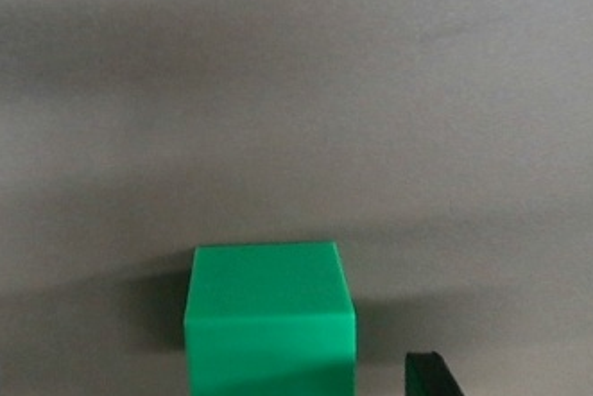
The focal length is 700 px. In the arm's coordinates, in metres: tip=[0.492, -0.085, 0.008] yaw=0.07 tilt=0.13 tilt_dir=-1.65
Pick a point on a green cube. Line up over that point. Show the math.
Green cube: at (269, 318)
Where the gripper would land: (202, 368)
Error right in the image ≈ 0.015 m
Error up in the image ≈ 0.024 m
Image right, in the arm's axes = (cos(yaw), sin(yaw)) = (cos(0.07), sin(0.07)) = (0.998, 0.070)
Image up, in the arm's axes = (-sin(yaw), cos(yaw)) = (-0.070, 0.998)
Move = error right · image right + error up · image up = 0.015 · (0.998, 0.070) + 0.024 · (-0.070, 0.998) = (0.013, 0.025) m
New position = tip + move = (0.492, -0.085) + (0.013, 0.025) = (0.505, -0.060) m
Distance to move = √(0.013² + 0.025²) = 0.028 m
Lined up to begin with (within 0.02 m)? 0.028 ≥ 0.02, so no
